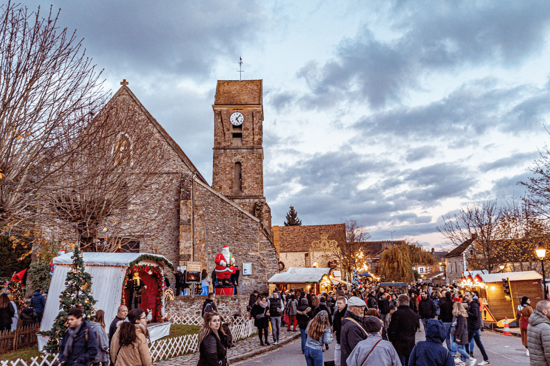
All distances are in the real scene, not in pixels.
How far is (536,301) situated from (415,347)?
56.6 feet

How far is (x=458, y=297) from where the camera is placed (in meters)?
17.4

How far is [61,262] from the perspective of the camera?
12534 millimetres

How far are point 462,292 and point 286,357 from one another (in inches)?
460

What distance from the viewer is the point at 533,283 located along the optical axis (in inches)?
713

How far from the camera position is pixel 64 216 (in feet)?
51.4

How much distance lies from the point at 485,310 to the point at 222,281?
1280 cm

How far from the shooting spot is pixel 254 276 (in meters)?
24.9

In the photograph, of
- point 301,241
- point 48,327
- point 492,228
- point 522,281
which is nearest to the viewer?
point 48,327

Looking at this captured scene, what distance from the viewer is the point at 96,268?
12.4 metres

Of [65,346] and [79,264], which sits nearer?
[65,346]

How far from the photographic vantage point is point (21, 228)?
1269 cm

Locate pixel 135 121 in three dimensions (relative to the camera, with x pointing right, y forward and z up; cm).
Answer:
(-698, 1996, 305)

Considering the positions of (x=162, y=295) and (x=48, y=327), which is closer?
(x=48, y=327)

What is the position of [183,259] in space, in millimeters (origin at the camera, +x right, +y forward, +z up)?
(-5142, 22235, -4322)

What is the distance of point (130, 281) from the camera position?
1422cm

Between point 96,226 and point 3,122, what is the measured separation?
740cm

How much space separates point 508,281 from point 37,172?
19.5m

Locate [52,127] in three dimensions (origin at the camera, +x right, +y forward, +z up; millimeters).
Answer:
(-5723, 10269, 1415)

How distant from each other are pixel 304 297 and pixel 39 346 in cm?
813

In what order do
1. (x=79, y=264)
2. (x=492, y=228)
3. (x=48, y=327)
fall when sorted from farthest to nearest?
(x=492, y=228)
(x=48, y=327)
(x=79, y=264)

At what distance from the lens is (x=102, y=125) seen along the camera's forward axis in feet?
44.2

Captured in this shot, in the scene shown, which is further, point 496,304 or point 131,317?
point 496,304
